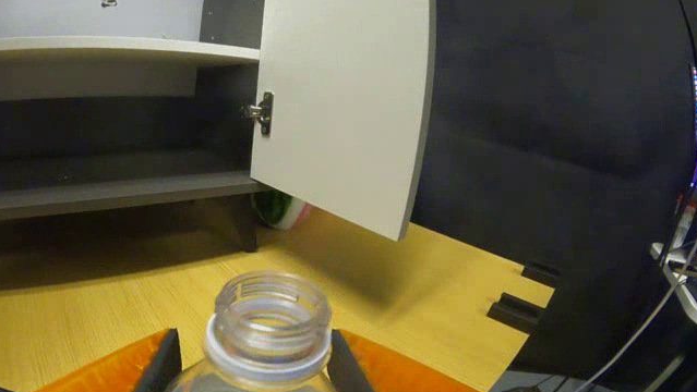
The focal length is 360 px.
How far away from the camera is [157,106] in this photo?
52.7 centimetres

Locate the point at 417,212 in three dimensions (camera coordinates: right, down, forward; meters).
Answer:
(0.205, 0.056, 1.016)

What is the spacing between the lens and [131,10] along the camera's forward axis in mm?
457

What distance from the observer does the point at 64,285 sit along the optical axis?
30.1 cm

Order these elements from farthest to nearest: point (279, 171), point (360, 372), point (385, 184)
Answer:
1. point (279, 171)
2. point (385, 184)
3. point (360, 372)

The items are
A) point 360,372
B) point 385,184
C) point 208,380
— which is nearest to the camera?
point 208,380

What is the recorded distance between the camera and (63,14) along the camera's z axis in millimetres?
366

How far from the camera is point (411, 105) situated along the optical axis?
0.910 feet

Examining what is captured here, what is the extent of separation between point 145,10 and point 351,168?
53.3 cm

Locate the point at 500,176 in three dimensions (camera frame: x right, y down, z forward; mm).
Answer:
(534, -69, 1137)

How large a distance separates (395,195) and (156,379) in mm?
244

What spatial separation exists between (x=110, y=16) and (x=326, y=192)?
1.739ft

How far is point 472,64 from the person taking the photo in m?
0.99

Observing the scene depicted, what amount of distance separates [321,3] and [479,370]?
0.47 m

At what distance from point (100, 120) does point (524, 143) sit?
1.28 metres

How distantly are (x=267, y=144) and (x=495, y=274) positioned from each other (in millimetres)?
435

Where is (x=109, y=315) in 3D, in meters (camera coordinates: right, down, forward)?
(-0.243, 0.151, 0.286)

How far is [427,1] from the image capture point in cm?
24.6

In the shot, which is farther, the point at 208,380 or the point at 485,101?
the point at 485,101

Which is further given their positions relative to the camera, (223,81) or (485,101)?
(485,101)

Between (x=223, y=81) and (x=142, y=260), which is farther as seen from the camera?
(x=223, y=81)

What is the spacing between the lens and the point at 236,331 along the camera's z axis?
0.284 feet

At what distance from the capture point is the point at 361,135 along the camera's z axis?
0.32 meters
